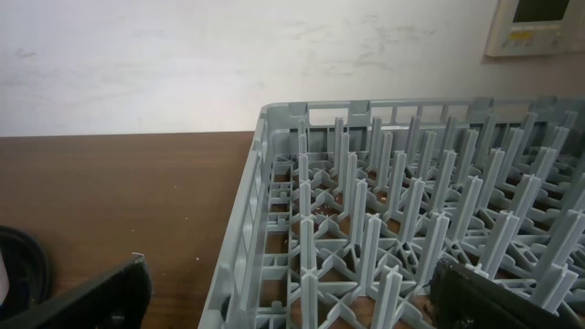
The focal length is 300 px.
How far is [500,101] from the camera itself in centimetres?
41.2

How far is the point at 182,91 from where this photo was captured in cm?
56.7

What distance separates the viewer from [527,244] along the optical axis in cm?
30.7

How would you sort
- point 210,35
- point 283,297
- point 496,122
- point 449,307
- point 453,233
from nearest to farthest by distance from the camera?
point 449,307, point 283,297, point 453,233, point 496,122, point 210,35

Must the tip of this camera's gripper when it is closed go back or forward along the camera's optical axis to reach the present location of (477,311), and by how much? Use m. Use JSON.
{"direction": "back", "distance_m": 0.022}

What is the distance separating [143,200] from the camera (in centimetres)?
42.9

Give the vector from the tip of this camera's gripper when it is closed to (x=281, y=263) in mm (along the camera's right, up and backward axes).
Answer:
(-9, -66, -202)

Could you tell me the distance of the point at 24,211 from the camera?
1.371ft

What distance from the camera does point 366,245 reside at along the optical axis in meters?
0.249

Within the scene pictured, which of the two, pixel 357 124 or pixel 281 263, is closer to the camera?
pixel 281 263

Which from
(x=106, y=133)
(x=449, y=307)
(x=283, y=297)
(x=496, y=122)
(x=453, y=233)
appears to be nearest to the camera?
(x=449, y=307)

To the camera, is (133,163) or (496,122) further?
(133,163)

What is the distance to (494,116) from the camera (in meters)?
0.397

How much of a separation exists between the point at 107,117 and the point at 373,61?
535mm

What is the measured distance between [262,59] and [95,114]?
370 mm

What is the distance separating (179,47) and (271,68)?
0.167 m

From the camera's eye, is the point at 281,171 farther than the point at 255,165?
Yes

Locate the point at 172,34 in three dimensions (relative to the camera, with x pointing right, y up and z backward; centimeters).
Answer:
(-20.6, 22.6, -51.6)

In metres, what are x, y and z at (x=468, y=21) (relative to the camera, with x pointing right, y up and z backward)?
(0.286, 0.228, -0.471)

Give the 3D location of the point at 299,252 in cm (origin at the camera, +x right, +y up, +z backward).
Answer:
(1.0, -9.2, -30.6)

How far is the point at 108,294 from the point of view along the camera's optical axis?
74 millimetres

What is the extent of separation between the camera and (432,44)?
0.491 metres

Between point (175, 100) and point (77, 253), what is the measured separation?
0.328 metres

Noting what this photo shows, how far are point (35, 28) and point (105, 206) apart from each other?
375 millimetres

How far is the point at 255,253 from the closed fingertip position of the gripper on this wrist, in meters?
0.172

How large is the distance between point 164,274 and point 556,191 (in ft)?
1.575

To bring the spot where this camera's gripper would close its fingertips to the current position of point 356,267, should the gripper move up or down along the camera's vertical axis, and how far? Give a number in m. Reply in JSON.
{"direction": "down", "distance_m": 0.067}
